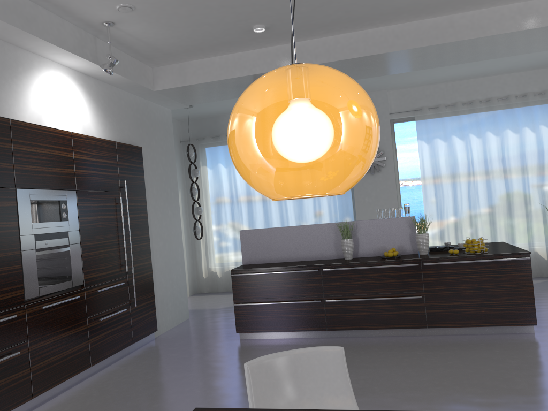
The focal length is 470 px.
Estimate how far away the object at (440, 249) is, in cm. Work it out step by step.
Edge pixels: (429, 249), (448, 249)
Actual size ~ 23.7 cm
Size in the image = 448 - 429 = 19 px
Depth = focal length * actual size / size in the image = 470 * 23.7 / 19 = 586.3 cm
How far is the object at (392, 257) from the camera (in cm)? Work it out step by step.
Edge pixels: (380, 257), (400, 257)
Actual size ~ 23.0 cm
Size in the image = 400 - 380 = 20 px
Depth = focal length * actual size / size in the image = 470 * 23.0 / 20 = 540.5 cm
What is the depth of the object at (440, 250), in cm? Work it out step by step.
Edge pixels: (429, 250), (449, 249)
Actual size ~ 24.4 cm
Size in the image = sqrt((449 - 429)**2 + (250 - 249)**2) = 20 px
Depth = focal length * actual size / size in the image = 470 * 24.4 / 20 = 573.4 cm
